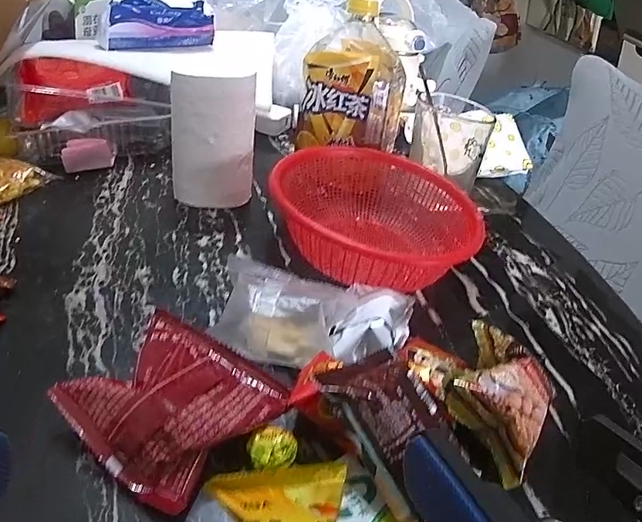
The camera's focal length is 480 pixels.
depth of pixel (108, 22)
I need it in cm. ~48.5 cm
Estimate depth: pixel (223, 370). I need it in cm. ~24.9 cm
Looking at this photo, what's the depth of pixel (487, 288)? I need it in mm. ~408 mm
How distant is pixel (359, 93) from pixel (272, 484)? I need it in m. ~0.353 m
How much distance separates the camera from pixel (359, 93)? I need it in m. ~0.430 m
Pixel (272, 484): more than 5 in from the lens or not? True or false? true
